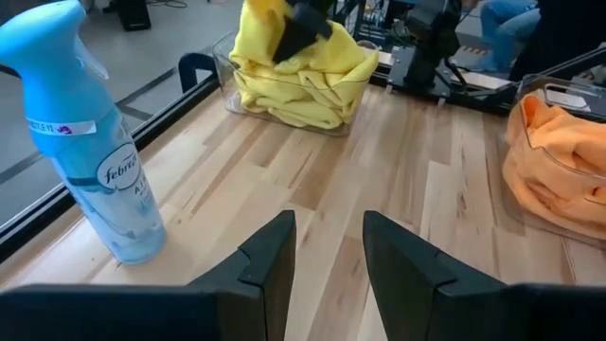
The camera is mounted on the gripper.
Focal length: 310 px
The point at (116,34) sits 9.1 ft from the camera.
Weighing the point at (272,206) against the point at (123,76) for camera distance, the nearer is the point at (272,206).
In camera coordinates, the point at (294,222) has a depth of 0.3 ft.
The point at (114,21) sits 9.7 ft from the camera.
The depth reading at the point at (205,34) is 9.6 ft.
